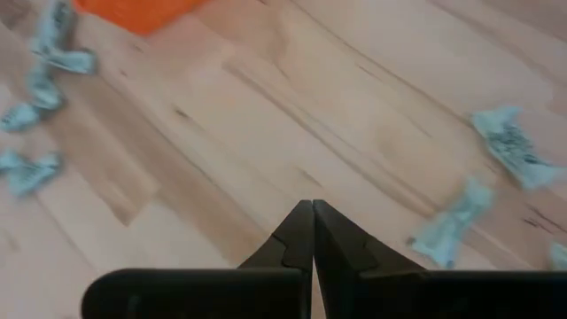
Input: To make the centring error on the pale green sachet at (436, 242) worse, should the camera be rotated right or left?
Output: left
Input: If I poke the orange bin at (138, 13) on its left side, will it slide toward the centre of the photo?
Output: yes
